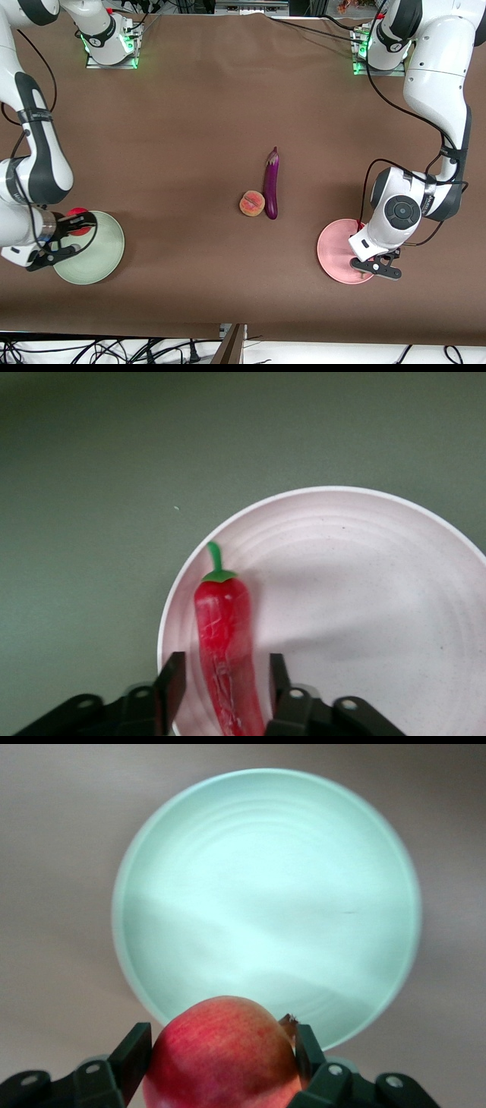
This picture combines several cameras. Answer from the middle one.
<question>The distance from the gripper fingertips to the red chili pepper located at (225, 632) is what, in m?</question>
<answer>0.021 m</answer>
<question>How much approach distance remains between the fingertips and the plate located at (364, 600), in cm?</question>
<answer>1.3 cm</answer>
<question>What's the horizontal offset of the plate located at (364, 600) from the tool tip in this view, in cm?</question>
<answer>8.1 cm right</answer>
